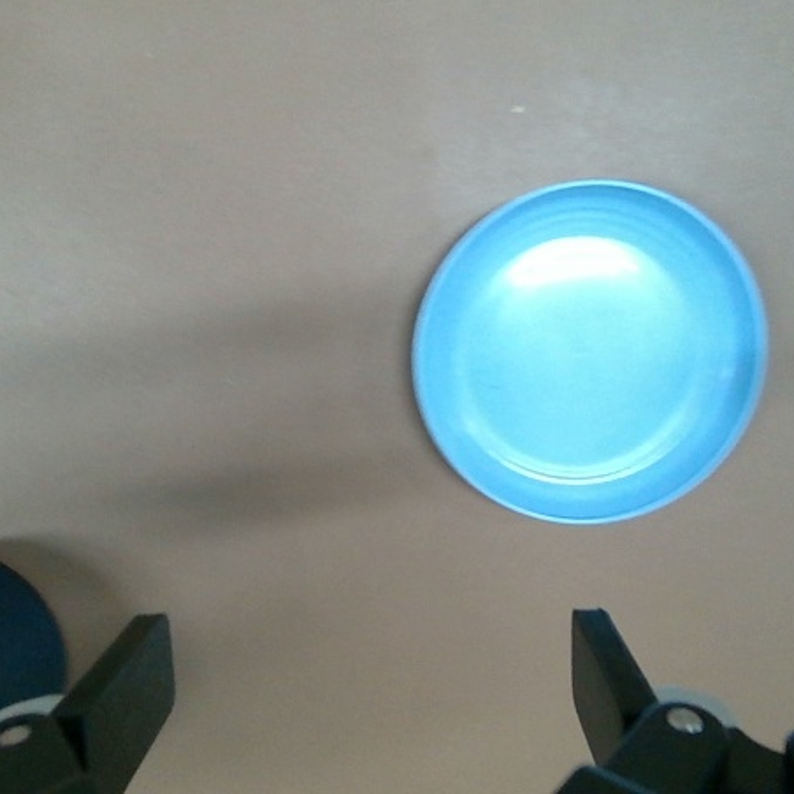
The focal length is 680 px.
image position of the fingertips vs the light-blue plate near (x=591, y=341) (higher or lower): lower
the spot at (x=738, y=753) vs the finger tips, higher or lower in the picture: lower
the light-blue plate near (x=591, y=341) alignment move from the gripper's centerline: right 0.115m, up 0.052m
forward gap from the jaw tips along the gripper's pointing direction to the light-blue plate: 0.242m
